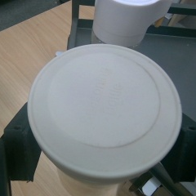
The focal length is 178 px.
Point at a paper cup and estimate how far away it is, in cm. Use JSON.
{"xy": [99, 180], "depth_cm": 6.1}
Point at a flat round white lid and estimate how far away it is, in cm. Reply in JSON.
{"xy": [104, 106], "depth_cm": 7.3}
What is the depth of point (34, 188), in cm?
28.7
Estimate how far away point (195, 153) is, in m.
0.073
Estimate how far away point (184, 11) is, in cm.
27.4
